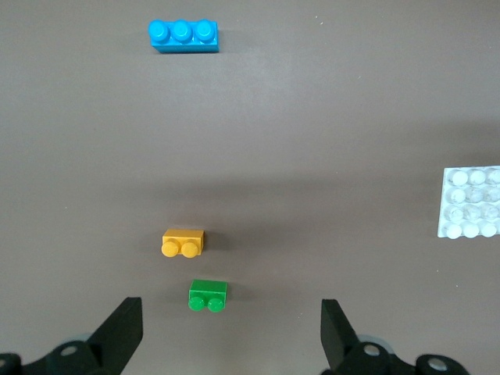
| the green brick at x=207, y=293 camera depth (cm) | 51.4 |
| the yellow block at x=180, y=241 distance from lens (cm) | 49.4 |
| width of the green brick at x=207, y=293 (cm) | 6.3 |
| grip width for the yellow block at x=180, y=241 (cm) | 6.4 |
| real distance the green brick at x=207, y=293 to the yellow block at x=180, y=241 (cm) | 10.2 |
